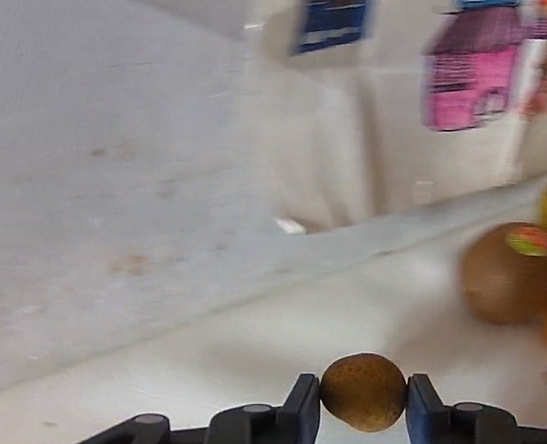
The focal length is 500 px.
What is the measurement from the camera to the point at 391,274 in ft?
0.868

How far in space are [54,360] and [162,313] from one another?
2.12 inches

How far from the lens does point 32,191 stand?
0.527ft

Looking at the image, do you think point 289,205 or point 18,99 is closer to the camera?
point 18,99

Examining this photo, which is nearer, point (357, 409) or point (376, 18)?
point (357, 409)

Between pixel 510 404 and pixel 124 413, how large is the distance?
0.538 ft

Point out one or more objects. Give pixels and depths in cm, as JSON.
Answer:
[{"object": "small brown fruit", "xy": [363, 393], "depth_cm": 14.0}]

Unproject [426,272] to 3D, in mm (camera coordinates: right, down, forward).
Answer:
(86, 28, 267)

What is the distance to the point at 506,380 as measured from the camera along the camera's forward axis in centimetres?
20.1

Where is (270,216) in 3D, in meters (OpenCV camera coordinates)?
(-0.001, -0.003, 0.225)

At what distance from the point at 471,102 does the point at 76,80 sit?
20.1cm

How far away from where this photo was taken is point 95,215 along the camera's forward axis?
0.588 feet

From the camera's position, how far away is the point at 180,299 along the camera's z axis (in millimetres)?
219

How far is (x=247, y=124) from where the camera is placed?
19.4 cm

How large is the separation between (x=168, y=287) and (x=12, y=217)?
0.078 metres

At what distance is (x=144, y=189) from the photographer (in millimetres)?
186

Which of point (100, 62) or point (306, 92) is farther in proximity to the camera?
point (306, 92)

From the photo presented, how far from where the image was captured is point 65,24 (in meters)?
0.140
